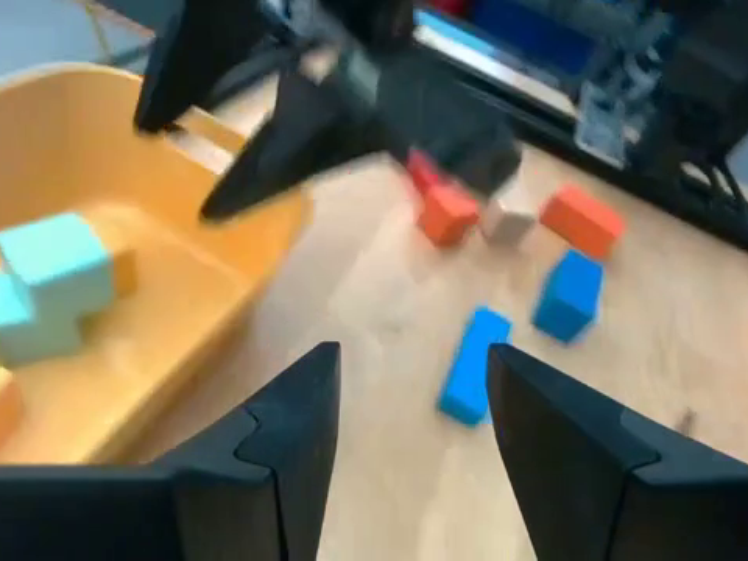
Question: how far is the orange brick seen at [578, 217] away from the gripper tips
Tell me briefly.
Answer: Around 346 mm, I'd say.

Question: Please estimate the fingertips' distance from the light blue cube seen at [566, 312]. Tell me briefly.
Answer: About 245 mm.

Question: Sideways move to line up with the orange tray seen at [14, 153], please. Tell me briefly.
Answer: Roughly 176 mm left for the orange tray seen at [14, 153].

Question: Tell me how much farther the gripper must advance to line up with the teal cube seen at [56, 257]. Tell me briefly.
Answer: 86 mm along the approach axis.

Question: Which way is the teal cube seen at [56, 257] from the fingertips, left or right, and how far? Tell me briefly.
Answer: That's 128 mm left.

Question: Along the gripper frame's vertical axis, how far is the orange tray seen at [14, 153] from where the gripper points? Tell me briefly.
Answer: I'd say 34 mm up.

